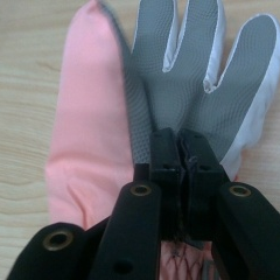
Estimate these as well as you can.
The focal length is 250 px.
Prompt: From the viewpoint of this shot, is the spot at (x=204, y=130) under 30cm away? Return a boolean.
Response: true

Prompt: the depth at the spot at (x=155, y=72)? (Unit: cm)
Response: 14.4cm

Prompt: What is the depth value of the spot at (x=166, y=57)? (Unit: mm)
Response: 145mm

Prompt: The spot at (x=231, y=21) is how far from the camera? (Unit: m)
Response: 0.172m

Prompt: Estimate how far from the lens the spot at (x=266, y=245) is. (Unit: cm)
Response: 5.1cm

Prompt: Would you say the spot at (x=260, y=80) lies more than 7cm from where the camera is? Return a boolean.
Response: true

